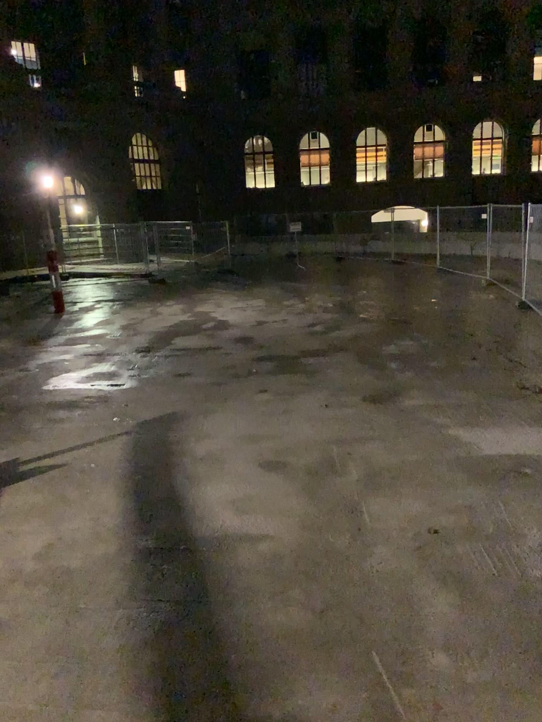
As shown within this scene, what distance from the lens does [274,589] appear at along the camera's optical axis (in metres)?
3.33

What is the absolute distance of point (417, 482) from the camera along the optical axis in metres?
4.43

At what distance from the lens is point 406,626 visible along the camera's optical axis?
9.91ft

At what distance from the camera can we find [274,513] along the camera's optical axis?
411 cm

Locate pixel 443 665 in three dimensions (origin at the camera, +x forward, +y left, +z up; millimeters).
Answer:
(2773, -802, -1448)

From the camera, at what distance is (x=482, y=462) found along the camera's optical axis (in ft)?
15.3

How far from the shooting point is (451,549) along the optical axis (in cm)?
360

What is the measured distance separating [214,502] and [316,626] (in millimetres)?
1439

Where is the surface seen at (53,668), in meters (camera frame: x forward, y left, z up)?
(2.88, 1.04, -1.52)

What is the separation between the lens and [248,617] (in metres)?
3.13

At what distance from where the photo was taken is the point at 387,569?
136 inches

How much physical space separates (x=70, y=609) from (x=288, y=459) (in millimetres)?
2155

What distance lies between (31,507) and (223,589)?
1.80 m

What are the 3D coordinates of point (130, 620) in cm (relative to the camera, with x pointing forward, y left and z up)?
(316, 74, -141)

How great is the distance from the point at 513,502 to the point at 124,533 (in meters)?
2.63

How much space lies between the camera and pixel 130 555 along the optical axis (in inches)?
146
